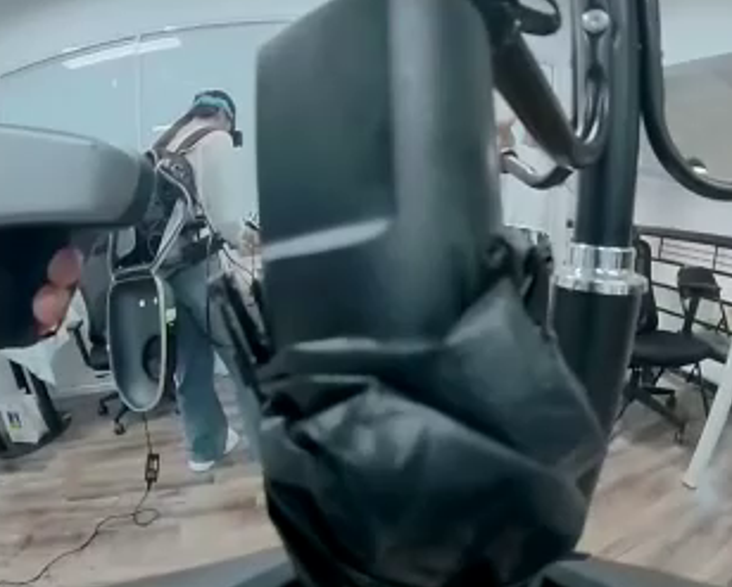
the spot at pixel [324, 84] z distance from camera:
5.8 cm.
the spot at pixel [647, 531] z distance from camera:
83.0 cm.
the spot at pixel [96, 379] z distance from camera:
232.9 cm.
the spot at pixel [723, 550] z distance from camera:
64.2 cm.
